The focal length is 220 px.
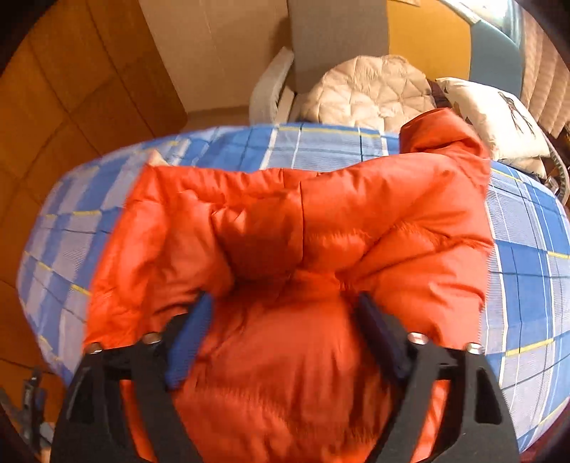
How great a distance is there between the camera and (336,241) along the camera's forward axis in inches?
4.22

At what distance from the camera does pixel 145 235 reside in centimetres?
12.2

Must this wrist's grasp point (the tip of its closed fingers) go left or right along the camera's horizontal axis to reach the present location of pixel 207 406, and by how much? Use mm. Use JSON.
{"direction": "left", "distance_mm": 33}

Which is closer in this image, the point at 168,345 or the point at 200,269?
the point at 168,345

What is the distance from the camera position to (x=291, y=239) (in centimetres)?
10.5

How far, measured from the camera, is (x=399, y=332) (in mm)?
69

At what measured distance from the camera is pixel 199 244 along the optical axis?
0.11 meters

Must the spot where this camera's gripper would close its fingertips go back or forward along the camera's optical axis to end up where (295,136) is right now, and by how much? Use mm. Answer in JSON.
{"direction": "forward", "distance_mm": 211}

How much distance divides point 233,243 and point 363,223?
6.7cm

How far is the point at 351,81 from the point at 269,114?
11.91 inches

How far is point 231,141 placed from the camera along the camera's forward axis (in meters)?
0.33

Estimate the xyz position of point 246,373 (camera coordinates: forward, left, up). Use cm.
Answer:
(7.9, 1.6, -5.6)

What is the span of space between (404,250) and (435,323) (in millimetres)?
41

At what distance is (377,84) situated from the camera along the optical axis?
1.719ft

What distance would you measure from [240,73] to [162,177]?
1280mm

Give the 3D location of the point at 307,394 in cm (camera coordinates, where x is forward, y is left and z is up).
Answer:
(7.2, -0.9, -6.3)

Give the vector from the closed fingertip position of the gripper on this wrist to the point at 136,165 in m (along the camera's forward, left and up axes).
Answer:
(0.237, 0.310, 0.188)

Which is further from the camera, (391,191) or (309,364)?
(391,191)

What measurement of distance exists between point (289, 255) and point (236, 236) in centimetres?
2.8

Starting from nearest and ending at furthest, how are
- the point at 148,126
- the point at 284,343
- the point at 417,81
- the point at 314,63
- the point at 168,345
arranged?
the point at 168,345
the point at 284,343
the point at 417,81
the point at 314,63
the point at 148,126

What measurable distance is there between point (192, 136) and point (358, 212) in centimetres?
38.3

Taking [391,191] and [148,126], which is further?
[148,126]

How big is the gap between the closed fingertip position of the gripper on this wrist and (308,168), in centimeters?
23.1

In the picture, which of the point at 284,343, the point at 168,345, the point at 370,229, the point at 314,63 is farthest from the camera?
the point at 314,63

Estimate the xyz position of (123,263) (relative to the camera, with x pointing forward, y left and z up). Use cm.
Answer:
(11.0, 10.0, -1.5)

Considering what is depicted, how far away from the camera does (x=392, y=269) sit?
0.329ft

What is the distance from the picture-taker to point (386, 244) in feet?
0.35
